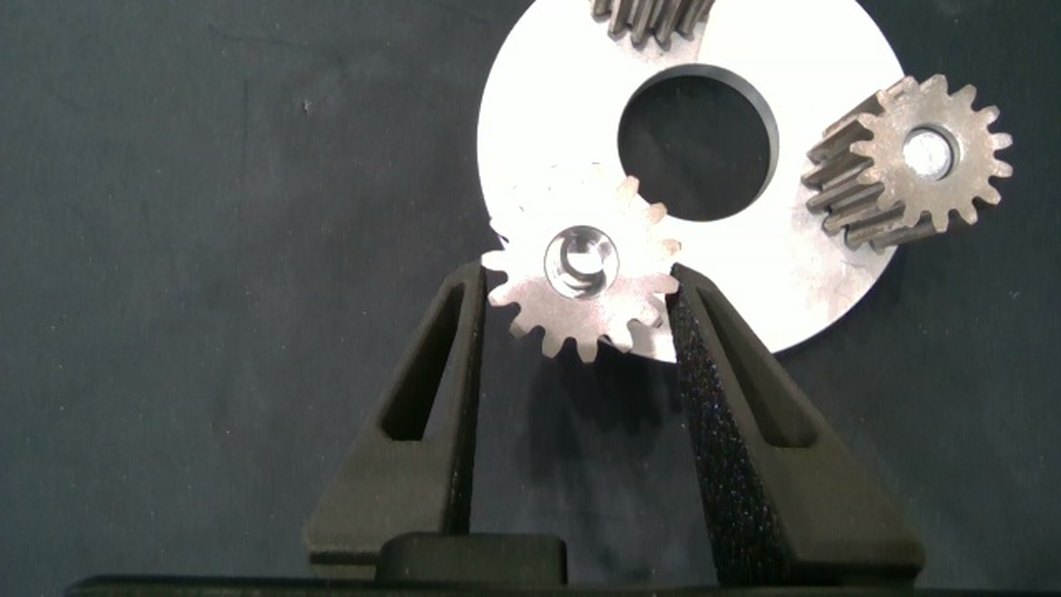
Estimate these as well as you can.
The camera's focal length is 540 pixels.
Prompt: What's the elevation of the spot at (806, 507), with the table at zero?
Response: 10.2 centimeters.

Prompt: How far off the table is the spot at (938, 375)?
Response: 0.0 centimeters.

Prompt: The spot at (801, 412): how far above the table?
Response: 9.0 centimeters.

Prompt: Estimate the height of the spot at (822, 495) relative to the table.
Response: 10.1 centimeters.

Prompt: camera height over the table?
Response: 17.3 centimeters.

